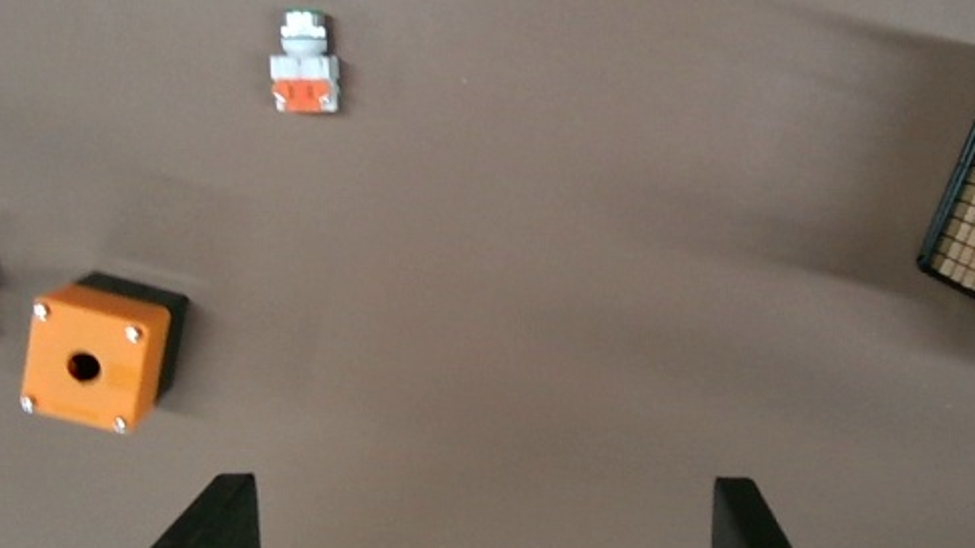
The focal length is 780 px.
What's the horizontal offset of the orange box at pixel (85, 360) from the tool tip in this view?
Answer:
Left: 0.281 meters.
if the hand moves 0.8 meters straight ahead, does it still fall short of the orange box at pixel (85, 360)
(Y/N)
Answer:
N.
